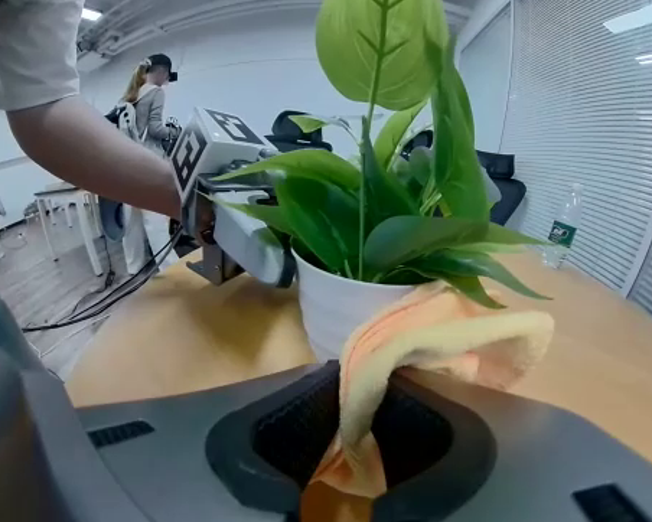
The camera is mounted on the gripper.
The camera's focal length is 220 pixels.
lens-to-spot at (211,80) distance:
243.2 cm
camera-to-spot at (237,85) distance:
241.1 cm
farther from camera (the spot at (479,88) vs the spot at (253,266)):
the spot at (479,88)
the spot at (502,74) or the spot at (427,392) farther away:
the spot at (502,74)
the spot at (462,400) distance to camera:
5.9 cm
measured distance the spot at (502,74) to the spot at (462,400):
207.2 cm
the spot at (479,88) → the spot at (427,392) length:
237.2 cm
